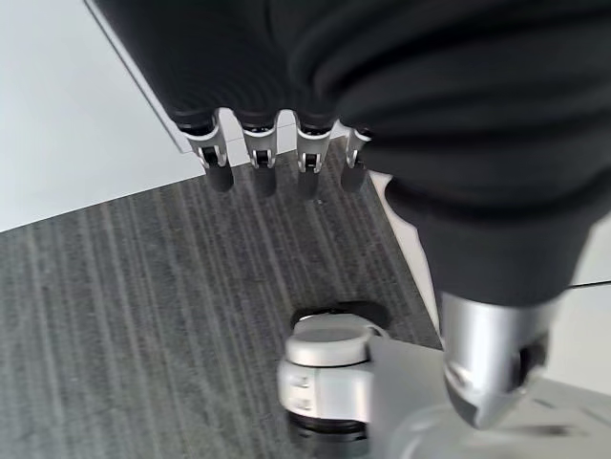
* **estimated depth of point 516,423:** 13.6 cm
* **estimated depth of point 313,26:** 4.8 cm
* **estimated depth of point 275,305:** 59.3 cm
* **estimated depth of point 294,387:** 24.1 cm
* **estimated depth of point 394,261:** 61.1 cm
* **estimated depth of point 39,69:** 34.7 cm
